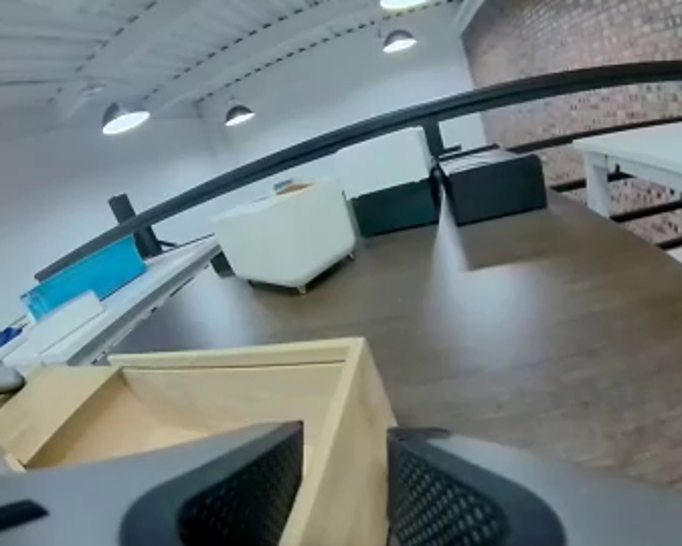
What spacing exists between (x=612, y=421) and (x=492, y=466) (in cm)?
13.2

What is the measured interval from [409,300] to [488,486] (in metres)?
0.273

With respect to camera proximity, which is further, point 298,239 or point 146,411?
point 298,239

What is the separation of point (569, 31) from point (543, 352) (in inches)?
149.44

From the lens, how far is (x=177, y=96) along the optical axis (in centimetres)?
428.9

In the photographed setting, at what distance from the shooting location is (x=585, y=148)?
780 millimetres

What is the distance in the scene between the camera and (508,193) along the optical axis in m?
0.457

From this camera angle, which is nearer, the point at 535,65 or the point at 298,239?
the point at 298,239

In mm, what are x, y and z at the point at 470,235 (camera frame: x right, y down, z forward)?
(199, -58, 444)

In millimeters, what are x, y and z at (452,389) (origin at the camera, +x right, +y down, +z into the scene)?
(79, 83, 201)

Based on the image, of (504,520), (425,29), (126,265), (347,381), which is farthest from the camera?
(425,29)

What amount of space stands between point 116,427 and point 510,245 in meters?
0.475

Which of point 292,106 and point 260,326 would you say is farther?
point 292,106

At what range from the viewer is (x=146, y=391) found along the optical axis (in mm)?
219

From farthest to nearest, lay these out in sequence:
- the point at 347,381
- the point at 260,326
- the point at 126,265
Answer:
the point at 126,265 > the point at 260,326 > the point at 347,381

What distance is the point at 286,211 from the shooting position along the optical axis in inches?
15.98

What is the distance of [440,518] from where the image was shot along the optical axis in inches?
2.80

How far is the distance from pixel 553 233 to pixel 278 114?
5.769m

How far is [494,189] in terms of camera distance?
1.511 ft

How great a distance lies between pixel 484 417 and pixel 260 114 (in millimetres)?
6076

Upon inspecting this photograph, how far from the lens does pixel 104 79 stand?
117.69 inches

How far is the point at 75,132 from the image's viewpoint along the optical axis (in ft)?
10.601

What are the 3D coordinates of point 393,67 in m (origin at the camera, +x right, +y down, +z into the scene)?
(0.909, -3.589, 4.697)
